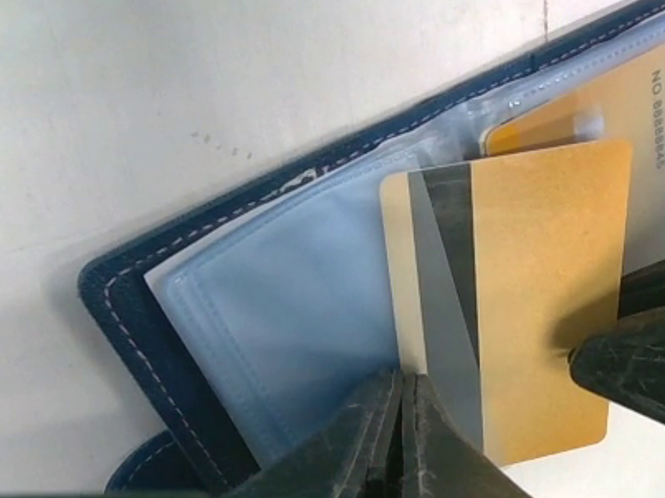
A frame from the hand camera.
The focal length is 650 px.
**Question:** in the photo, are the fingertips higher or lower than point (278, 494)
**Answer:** The fingertips are higher in the photo.

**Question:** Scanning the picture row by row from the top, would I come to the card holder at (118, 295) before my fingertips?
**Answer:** Yes.

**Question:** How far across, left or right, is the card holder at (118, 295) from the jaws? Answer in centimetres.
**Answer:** Maybe 4.8 cm left.

